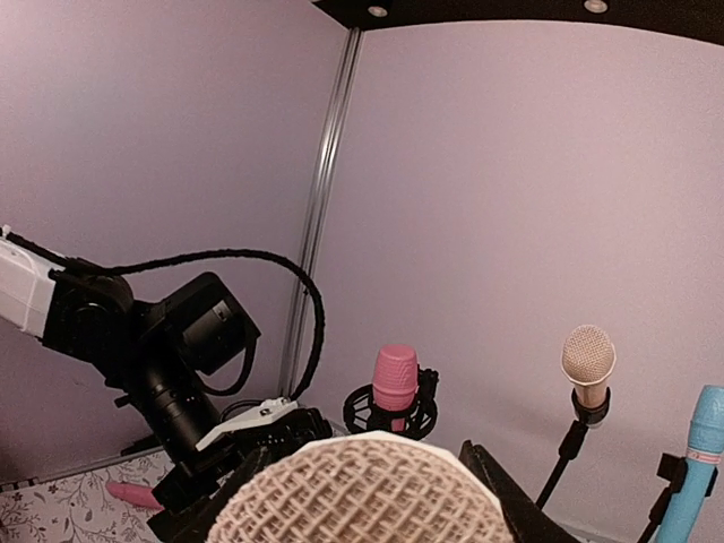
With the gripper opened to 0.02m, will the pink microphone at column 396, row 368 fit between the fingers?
no
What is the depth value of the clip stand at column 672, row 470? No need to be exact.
Approximately 26cm.
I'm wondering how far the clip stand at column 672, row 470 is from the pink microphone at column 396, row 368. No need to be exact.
approx 31cm
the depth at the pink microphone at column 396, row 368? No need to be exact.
The depth is 35cm.
